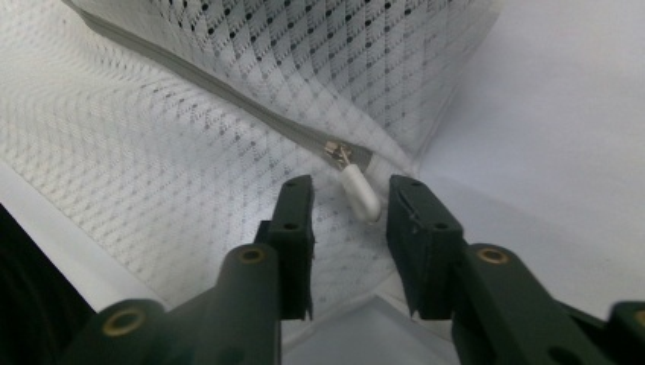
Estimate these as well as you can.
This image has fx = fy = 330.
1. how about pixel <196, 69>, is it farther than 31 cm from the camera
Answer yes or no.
No
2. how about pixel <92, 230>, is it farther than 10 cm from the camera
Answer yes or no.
Yes
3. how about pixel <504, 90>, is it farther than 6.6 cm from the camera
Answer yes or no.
Yes
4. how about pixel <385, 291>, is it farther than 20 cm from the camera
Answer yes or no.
No
